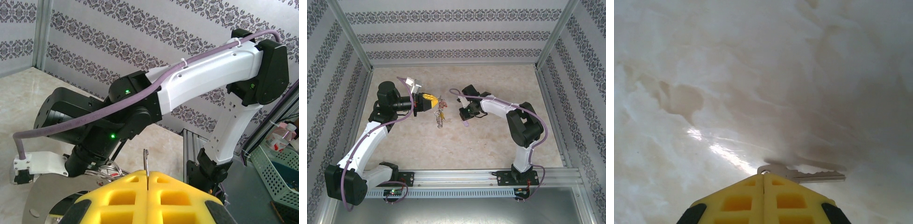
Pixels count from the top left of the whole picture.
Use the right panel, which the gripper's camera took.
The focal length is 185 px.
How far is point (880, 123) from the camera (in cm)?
10.3
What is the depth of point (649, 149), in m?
0.151
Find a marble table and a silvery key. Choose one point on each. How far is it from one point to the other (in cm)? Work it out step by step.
Marble table: pixel (755, 70), depth ≈ 11.8 cm
Silvery key: pixel (808, 175), depth ≈ 11.9 cm
Difference across the image ≈ 7.6 cm
Depth difference = 11.9 − 11.8 = 0.1 cm
Distance = √(difference across the image² + depth difference²) = √(7.6² + 0.1²) = 7.6 cm
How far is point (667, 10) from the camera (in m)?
0.129
